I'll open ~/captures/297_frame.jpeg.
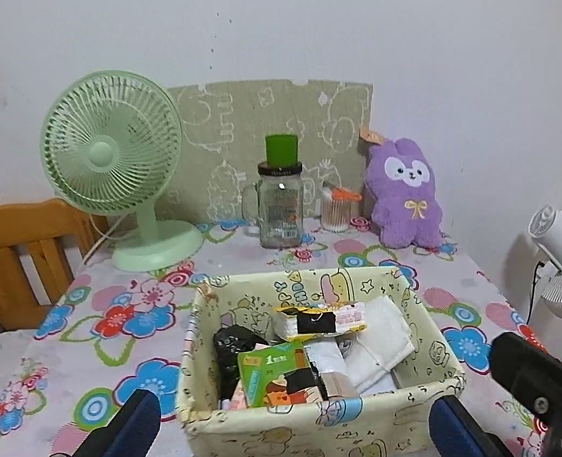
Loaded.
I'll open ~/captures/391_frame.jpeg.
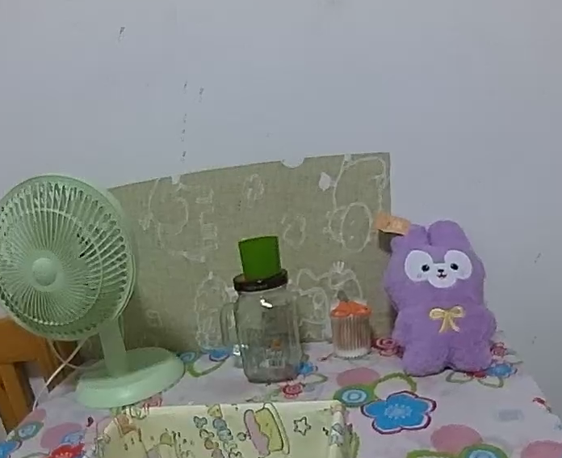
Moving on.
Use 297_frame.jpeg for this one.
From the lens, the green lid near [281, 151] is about 51.0 centimetres away.
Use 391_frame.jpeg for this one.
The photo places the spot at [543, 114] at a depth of 66.9 centimetres.
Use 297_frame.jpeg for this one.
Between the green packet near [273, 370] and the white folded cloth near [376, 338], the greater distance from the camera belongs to the white folded cloth.
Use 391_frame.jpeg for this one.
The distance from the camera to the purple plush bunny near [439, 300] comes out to 60.7 centimetres.
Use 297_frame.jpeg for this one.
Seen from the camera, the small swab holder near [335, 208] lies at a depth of 60.5 centimetres.
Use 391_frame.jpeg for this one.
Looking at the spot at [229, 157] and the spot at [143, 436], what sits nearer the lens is the spot at [143, 436].
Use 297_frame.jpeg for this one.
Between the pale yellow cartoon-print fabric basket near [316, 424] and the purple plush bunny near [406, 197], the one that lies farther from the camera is the purple plush bunny.
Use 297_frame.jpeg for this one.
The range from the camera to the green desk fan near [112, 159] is 39.5 centimetres.
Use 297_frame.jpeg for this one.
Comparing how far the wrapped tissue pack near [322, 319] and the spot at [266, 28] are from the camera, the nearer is the wrapped tissue pack near [322, 319].
